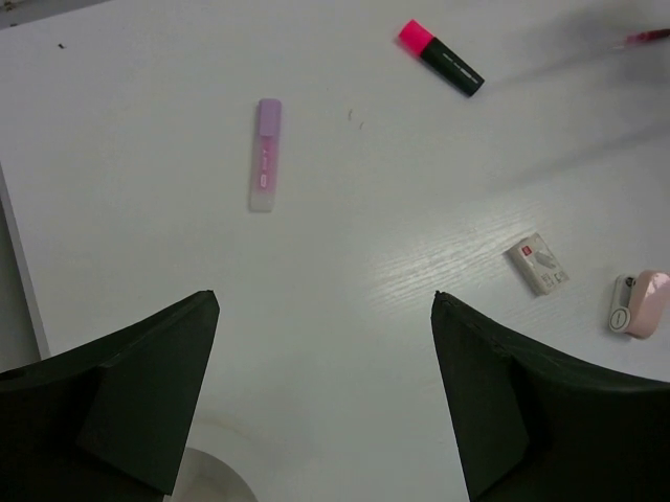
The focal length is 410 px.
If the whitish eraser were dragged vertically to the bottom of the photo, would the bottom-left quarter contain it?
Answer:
no
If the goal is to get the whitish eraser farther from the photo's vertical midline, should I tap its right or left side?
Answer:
left
